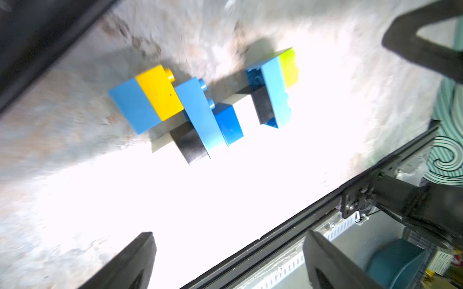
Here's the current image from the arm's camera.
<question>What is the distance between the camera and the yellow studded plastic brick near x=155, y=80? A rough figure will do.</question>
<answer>About 12 cm.</answer>
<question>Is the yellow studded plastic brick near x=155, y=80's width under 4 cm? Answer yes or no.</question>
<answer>Yes.</answer>
